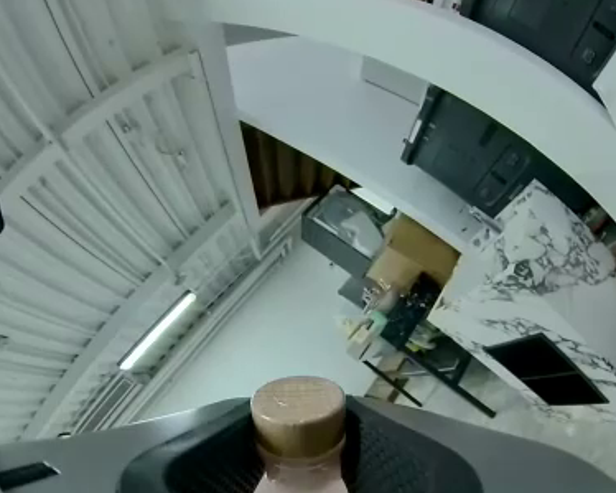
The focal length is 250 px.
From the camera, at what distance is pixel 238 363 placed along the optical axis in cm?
334.3

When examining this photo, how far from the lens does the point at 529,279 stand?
478 millimetres

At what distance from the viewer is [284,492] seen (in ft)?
0.271

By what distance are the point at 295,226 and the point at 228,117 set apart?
7.447 ft

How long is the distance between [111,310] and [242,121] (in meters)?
2.211

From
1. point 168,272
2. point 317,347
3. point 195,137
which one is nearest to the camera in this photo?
point 195,137

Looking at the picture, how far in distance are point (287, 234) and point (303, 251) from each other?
1.641 feet

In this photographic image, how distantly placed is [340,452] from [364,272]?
8.090 feet

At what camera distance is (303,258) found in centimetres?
422.6

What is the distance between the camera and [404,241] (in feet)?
4.846

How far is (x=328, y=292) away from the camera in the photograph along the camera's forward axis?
3927mm

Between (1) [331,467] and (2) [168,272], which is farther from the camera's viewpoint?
(2) [168,272]

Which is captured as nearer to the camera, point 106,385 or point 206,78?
point 206,78

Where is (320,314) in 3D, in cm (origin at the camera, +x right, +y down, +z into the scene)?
(19.0, 104.2, 374.9)

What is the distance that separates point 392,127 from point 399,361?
97.81 inches

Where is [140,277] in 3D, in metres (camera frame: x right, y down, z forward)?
(-1.710, 0.290, 2.269)

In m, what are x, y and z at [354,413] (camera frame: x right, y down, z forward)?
(0.018, 0.064, 0.083)

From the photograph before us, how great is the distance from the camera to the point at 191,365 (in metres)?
3.301

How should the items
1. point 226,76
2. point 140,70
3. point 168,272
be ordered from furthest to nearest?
point 168,272 → point 226,76 → point 140,70

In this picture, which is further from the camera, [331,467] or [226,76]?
[226,76]

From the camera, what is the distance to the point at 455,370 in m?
1.189

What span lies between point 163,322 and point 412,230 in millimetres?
2545

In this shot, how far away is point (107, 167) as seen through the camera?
1474mm
